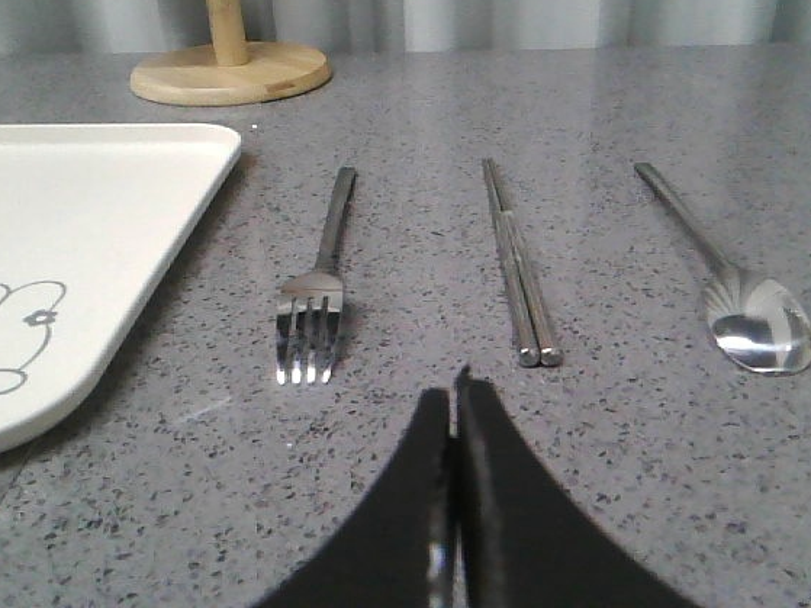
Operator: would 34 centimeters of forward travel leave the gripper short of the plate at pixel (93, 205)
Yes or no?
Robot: No.
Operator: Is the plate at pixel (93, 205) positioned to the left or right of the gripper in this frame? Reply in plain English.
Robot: In the photo, the plate at pixel (93, 205) is found to the left of the gripper.
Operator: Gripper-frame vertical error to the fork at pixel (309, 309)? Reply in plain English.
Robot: The gripper's vertical error to the fork at pixel (309, 309), expressed in its own frame, is 4 centimeters down.
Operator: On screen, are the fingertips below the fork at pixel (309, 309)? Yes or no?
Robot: Yes.
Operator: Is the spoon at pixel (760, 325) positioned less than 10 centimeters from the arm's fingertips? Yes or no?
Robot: No.
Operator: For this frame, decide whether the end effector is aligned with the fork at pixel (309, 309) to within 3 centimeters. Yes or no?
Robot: No.
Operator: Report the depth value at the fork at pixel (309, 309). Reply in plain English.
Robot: The estimated depth of the fork at pixel (309, 309) from the camera is 26 centimeters.
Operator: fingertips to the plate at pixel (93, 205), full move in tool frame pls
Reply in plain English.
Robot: In the end effector's frame, the offset from the fingertips to the plate at pixel (93, 205) is 18 centimeters left, 4 centimeters down and 24 centimeters forward.
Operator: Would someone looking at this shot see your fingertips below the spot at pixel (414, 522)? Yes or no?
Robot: No.
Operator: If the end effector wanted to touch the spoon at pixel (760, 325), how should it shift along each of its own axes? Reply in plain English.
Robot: The fingertips will meet the spoon at pixel (760, 325) after a gripper-frame move of 11 centimeters right, 5 centimeters down and 13 centimeters forward.
